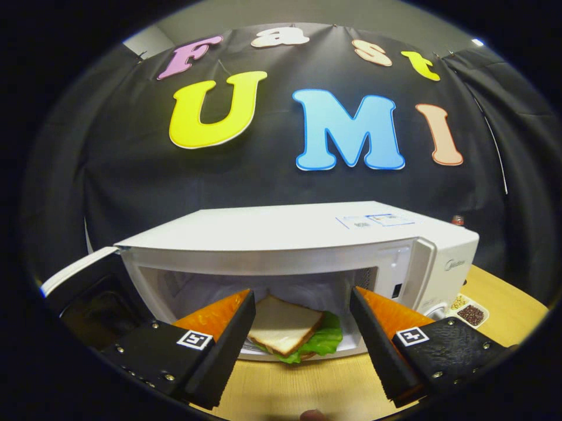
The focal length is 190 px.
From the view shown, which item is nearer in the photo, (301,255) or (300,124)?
(301,255)

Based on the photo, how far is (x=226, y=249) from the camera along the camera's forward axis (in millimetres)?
150

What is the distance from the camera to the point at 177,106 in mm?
476

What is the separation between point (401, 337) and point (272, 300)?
261 mm

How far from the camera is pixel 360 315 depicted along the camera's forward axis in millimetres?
106

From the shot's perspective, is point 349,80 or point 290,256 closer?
point 290,256

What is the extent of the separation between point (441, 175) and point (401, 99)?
34.5 centimetres

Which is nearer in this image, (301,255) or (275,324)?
(301,255)

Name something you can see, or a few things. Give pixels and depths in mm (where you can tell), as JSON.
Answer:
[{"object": "pale wooden bench", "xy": [298, 385]}, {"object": "microwave", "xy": [298, 234]}, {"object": "door", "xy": [78, 272]}, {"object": "sandwich", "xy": [289, 333], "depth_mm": 205}]

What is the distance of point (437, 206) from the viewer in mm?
472

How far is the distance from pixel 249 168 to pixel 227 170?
64mm

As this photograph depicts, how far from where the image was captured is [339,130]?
473 millimetres

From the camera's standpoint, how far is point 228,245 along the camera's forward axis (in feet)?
0.524

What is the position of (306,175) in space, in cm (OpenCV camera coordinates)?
(6.7, -10.7, 48.9)

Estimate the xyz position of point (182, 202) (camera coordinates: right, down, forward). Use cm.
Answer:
(-29.7, -3.0, 50.9)

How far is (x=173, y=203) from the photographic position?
51.1cm

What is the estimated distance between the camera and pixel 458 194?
1.502 feet

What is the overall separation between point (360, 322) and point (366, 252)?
67mm
